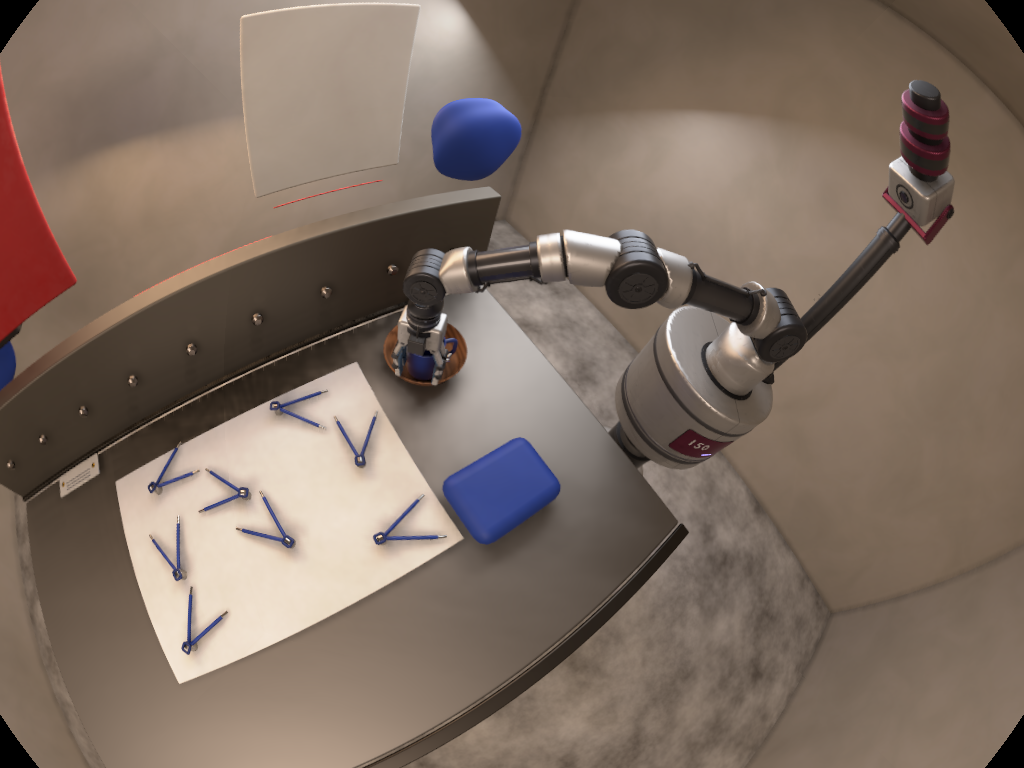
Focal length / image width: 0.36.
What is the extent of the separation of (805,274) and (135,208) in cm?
300.2

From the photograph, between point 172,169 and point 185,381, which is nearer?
point 185,381

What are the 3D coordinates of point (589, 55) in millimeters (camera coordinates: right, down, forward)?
(436, -1847, 1449)

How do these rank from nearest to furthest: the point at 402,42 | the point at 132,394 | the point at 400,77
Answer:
the point at 132,394 < the point at 402,42 < the point at 400,77

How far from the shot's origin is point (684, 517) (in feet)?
5.427

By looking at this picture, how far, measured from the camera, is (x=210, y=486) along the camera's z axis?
57.1cm

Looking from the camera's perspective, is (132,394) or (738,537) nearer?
(132,394)

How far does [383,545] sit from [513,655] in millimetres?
331

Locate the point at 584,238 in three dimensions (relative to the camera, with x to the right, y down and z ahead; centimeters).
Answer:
(10.5, -21.0, 49.5)

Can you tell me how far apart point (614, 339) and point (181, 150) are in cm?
255.1

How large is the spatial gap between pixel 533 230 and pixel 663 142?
3.930 ft

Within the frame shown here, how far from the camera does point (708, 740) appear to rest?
984 mm

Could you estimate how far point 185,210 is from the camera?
1.093 meters

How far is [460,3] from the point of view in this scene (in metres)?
1.065

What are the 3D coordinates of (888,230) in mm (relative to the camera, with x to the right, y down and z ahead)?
(730, -297, 394)

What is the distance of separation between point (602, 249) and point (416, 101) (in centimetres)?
171.1

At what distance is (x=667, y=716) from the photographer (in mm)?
1062

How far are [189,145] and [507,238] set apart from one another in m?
2.123

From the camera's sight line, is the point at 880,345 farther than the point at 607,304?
No

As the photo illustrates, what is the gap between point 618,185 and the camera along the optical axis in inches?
70.41

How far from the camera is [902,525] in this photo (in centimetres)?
101.5

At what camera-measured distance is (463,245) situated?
3.024 feet

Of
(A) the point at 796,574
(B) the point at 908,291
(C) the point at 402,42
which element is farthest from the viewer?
(A) the point at 796,574
